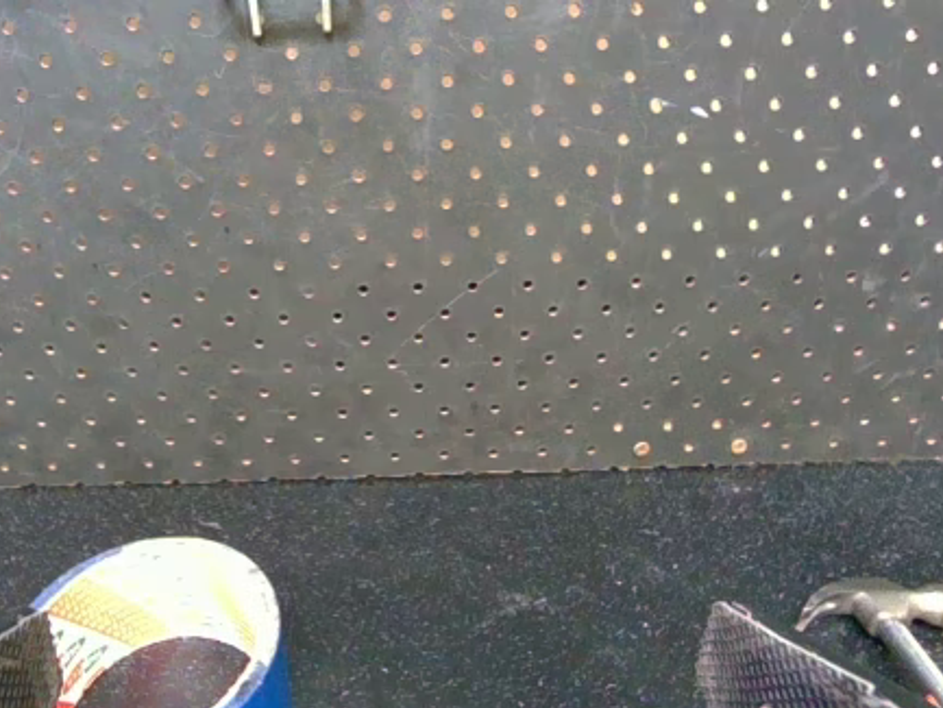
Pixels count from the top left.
Is the tape roll at (x=168, y=591) located on the left relative to the gripper in this image? True or false?
true
Please estimate the fingertips' distance from the pegboard at (x=114, y=242).
0.283 m
How far forward is the tape roll at (x=168, y=591), measured from the fingertips along where the gripper points?
0.139 m
